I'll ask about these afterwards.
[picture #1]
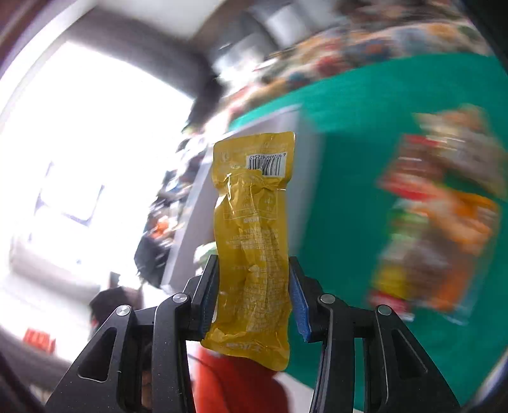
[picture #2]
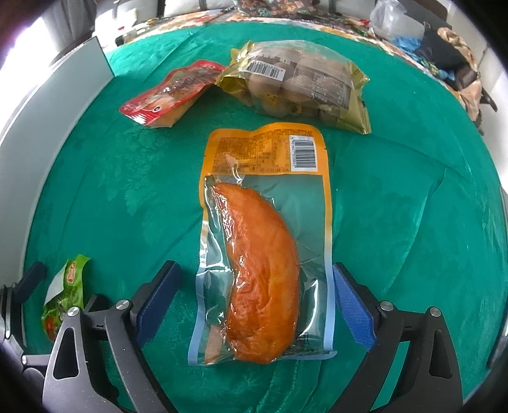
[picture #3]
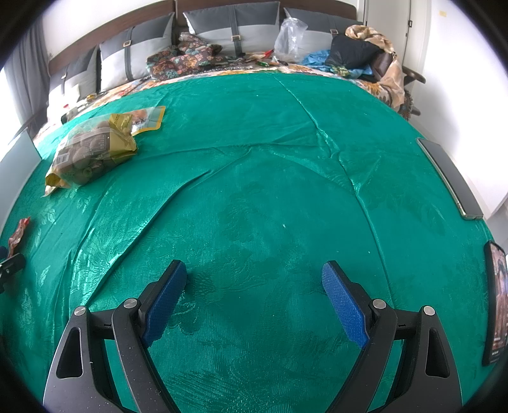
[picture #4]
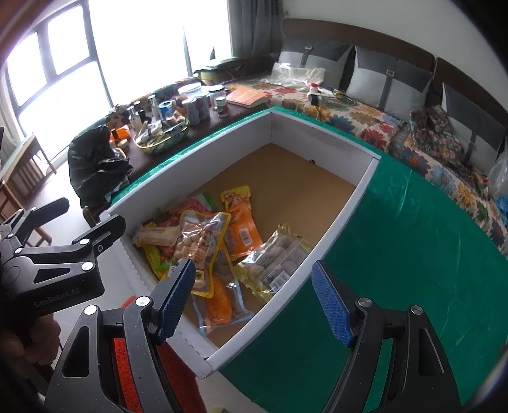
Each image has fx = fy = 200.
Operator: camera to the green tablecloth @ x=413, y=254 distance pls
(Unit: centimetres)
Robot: 29.7 cm
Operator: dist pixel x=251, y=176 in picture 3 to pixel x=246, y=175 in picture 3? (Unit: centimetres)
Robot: 0.5 cm
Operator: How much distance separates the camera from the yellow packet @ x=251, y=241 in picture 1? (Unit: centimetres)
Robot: 11.7 cm
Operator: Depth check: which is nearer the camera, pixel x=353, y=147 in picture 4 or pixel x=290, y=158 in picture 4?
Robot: pixel x=353, y=147 in picture 4
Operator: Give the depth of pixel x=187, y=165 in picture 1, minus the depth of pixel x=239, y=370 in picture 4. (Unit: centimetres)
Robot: 74.2 cm
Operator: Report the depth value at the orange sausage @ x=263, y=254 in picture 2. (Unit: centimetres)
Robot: 9.6 cm
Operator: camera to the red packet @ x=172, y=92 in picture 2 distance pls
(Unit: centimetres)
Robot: 13.3 cm
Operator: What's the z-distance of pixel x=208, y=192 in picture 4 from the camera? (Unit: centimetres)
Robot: 42.8 cm
